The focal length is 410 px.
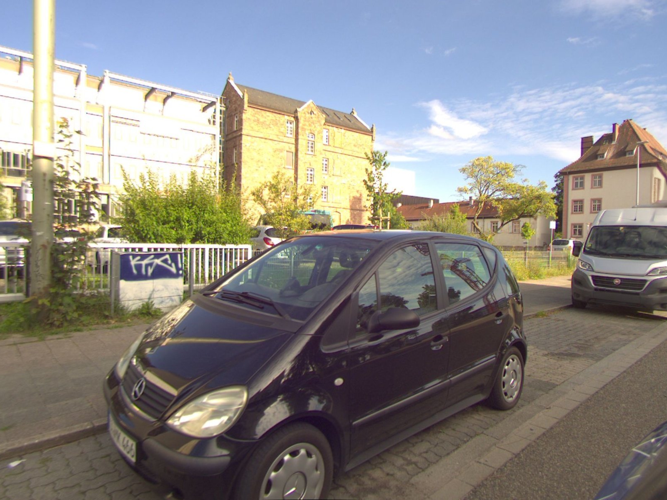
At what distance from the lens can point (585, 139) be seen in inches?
2479

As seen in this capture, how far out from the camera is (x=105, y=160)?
133 ft

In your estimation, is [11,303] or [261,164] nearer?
[11,303]

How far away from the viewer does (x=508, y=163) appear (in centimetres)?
1808

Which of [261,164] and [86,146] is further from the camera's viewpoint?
[261,164]

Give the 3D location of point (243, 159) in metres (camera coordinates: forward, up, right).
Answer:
(50.08, 10.61, -11.09)

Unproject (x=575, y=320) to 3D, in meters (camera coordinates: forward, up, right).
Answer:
(8.55, -1.35, 4.82)

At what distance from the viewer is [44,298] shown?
18.4ft

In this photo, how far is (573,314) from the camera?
928cm

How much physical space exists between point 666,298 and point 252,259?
9.20 metres

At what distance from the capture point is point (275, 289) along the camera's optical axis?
387 centimetres

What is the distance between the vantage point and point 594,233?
10.5m

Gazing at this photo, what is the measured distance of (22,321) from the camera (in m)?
5.66

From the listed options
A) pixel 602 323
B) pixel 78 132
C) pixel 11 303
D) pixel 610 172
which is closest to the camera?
pixel 78 132

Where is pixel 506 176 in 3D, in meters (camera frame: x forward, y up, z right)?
(17.74, 2.95, 7.25)

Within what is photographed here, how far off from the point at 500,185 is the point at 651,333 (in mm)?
11363

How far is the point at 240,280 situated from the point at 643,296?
362 inches

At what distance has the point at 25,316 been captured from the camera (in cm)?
572

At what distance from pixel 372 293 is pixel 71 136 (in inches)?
189

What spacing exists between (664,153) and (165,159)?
2546 inches

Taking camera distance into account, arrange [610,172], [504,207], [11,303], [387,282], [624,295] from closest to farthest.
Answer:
[387,282] → [11,303] → [624,295] → [504,207] → [610,172]

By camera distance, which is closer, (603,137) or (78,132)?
(78,132)

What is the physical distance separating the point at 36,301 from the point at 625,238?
503 inches
